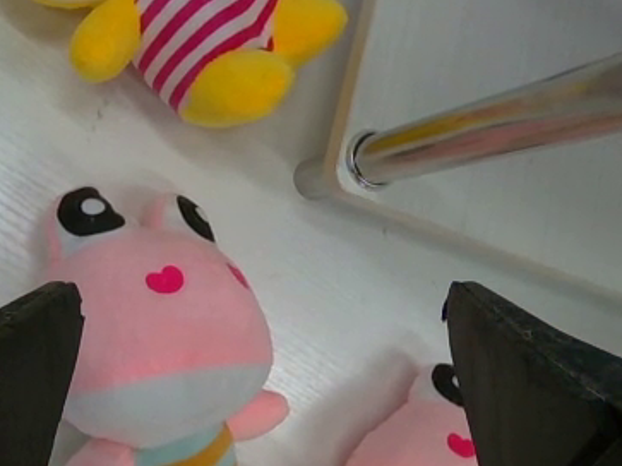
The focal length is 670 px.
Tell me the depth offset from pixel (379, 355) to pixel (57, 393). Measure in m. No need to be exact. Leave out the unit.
-0.27
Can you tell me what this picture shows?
Plush toys, some pink and one yellow with stripes, lie on a pale surface beside a white shelf with a metal pole, with dark gripper fingers at the edges.
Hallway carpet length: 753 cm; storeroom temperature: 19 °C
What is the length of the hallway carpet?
753 cm.
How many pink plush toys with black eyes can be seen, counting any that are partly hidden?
Two.
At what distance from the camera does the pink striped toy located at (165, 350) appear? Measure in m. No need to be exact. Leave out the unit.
0.26
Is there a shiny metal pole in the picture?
Yes, a shiny metal pole rises from the white shelf.
